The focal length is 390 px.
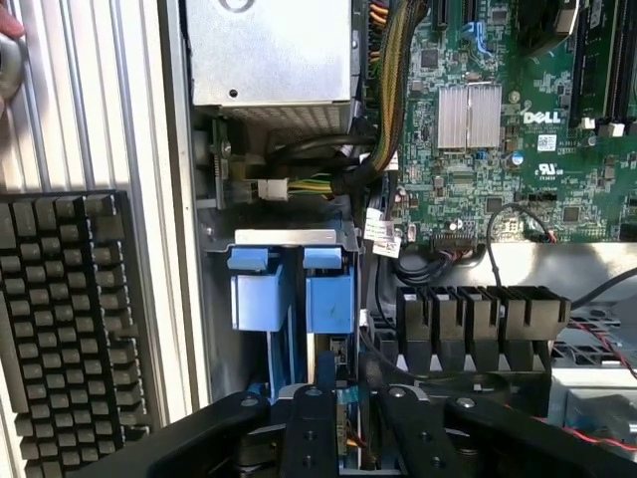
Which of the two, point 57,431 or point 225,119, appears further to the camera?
point 57,431

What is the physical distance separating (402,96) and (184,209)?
5.25 inches

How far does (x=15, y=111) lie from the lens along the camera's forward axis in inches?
12.92

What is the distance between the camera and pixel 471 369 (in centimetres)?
23.8

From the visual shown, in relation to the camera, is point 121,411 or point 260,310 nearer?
point 260,310

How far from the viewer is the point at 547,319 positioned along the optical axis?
0.770 ft

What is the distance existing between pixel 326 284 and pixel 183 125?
0.289ft

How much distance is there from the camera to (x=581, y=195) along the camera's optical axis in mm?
293

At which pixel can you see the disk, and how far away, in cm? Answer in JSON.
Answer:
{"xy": [329, 305], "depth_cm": 17.6}

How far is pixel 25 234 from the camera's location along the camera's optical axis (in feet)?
1.026

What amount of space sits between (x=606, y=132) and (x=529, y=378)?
0.178 meters

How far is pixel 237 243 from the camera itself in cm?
17.4

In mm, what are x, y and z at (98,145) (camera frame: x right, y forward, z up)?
(-187, 331, 83)

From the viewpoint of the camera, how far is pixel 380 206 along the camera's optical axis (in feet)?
0.828

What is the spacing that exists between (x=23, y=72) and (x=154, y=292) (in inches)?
8.34

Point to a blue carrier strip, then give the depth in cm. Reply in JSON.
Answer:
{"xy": [282, 360], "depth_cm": 22.5}

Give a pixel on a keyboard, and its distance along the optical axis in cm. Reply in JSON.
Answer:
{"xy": [71, 330], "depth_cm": 32.6}

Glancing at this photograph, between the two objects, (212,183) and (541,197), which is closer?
(212,183)

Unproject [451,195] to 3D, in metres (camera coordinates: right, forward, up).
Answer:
(0.102, 0.299, 0.037)

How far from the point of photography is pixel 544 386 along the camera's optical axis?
23.6 centimetres
